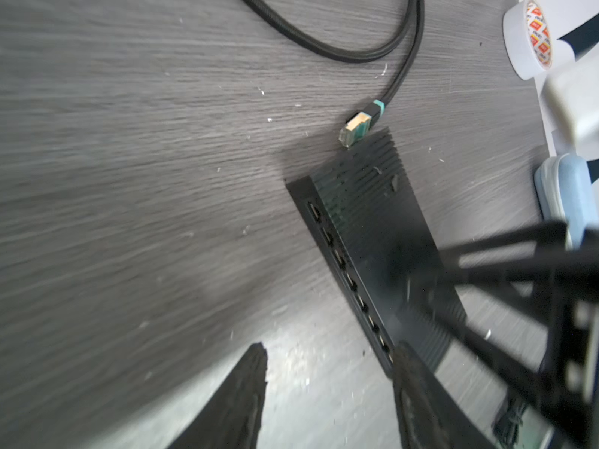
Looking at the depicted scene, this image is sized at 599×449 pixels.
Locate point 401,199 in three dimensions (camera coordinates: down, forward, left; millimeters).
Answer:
(-14, 148, -63)

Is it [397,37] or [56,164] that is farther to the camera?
[397,37]

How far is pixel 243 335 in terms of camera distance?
0.428ft

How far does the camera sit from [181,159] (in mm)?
122

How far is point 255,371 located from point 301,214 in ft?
0.27

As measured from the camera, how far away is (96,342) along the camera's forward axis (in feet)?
0.35

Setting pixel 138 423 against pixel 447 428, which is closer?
pixel 447 428

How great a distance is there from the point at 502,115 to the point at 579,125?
24.2 centimetres

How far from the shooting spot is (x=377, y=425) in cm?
16.4

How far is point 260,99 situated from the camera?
0.461 ft

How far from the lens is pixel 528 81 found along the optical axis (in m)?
0.32

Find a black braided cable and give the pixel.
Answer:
(396, 80)

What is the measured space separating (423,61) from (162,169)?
22.6 cm

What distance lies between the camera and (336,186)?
12.7 cm

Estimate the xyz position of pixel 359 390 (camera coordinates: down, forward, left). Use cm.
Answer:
(9.8, 16.0, -3.9)

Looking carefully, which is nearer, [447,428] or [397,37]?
[447,428]

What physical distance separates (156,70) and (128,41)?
0.01m

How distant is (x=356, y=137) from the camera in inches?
6.37
